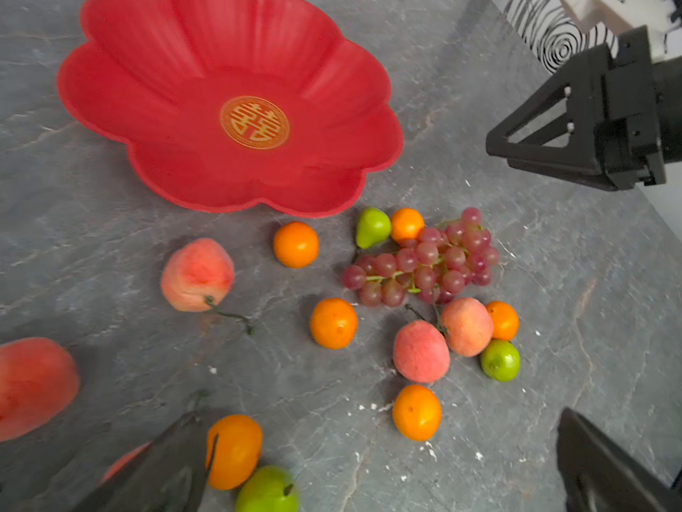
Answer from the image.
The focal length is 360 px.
Of the two objects the orange at pixel (417, 405) and the gold emblem, which is shorter lengthwise in real life?
the orange

The orange at pixel (417, 405) stays put; if you carried the red fruit bowl at pixel (216, 73) there, would you move it right or left across the image?
right

With the orange at pixel (417, 405) as the reference, is the red fruit bowl at pixel (216, 73) down or up on screen?
up

To bring the gold emblem to the orange at pixel (417, 405), is the motion to the right or to the left in the image?
right

vertically in the picture, does the orange at pixel (417, 405) go down or up to reach the gold emblem?
up

